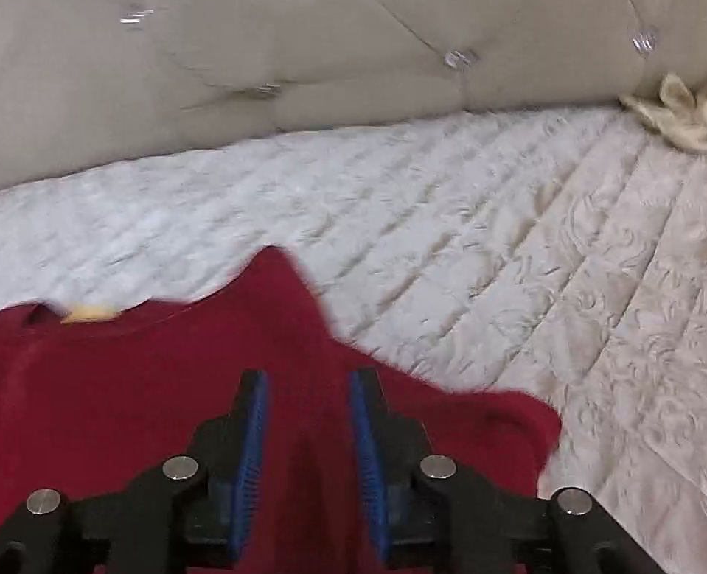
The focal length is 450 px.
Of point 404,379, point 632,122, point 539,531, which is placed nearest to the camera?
point 539,531

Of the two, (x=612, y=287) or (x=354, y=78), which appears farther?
(x=354, y=78)

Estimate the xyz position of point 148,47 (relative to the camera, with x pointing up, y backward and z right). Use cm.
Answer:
(19.4, -30.4, -16.3)

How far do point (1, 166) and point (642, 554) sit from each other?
0.656 m

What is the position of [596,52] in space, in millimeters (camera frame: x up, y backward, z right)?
(168, -269, 184)

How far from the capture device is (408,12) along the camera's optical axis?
265mm

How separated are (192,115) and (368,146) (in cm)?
15.5

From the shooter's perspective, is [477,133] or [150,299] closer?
[150,299]

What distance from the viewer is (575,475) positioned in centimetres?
15.0

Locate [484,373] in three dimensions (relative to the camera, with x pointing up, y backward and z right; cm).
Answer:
(-3.7, -18.7, 5.6)

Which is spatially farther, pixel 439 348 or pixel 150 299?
pixel 150 299

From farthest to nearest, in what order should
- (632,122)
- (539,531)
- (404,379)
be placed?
(632,122)
(404,379)
(539,531)

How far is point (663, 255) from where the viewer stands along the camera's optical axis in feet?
0.654

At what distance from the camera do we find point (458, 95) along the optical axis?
1.042 feet

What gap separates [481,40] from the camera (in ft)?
0.905

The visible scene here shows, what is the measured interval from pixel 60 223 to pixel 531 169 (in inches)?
14.85

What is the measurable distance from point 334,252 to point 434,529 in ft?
0.622

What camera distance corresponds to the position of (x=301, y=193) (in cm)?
28.9

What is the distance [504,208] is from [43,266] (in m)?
0.338

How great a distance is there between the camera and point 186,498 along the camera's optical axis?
0.232ft

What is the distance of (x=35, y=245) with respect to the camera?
0.327 metres

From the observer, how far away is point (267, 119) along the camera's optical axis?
1.148 feet
